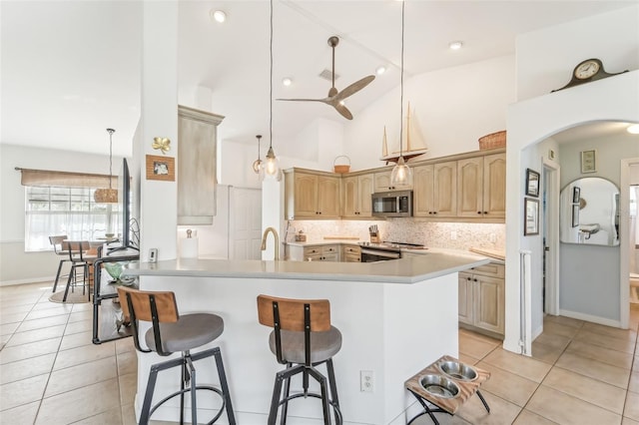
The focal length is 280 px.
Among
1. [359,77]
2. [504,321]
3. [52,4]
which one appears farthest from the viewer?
[359,77]

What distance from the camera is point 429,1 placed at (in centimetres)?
291

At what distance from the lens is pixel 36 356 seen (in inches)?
112

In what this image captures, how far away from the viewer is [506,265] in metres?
3.07

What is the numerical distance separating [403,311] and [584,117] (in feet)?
8.32

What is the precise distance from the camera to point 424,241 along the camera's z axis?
15.1ft

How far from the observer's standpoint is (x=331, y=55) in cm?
405

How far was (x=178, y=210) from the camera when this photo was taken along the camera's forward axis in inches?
87.7

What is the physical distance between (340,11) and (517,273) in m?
3.53

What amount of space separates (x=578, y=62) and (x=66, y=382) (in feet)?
18.8

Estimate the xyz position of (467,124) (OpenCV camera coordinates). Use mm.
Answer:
(2272, -1354, 4242)

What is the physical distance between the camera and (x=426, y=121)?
4.71 metres

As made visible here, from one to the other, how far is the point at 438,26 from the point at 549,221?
3.16m

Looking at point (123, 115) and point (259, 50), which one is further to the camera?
point (123, 115)

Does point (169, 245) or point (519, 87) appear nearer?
point (169, 245)

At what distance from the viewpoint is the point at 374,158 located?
5488 mm

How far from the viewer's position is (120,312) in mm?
3623

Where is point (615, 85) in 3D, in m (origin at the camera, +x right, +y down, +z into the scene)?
(2.56, -1.10, 2.39)

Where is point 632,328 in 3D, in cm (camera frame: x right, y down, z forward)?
(401, 149, 354)

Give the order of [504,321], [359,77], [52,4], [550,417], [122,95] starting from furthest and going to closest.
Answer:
1. [359,77]
2. [122,95]
3. [504,321]
4. [52,4]
5. [550,417]

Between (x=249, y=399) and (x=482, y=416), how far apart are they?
5.56 ft

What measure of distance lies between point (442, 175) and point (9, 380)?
5.25 meters
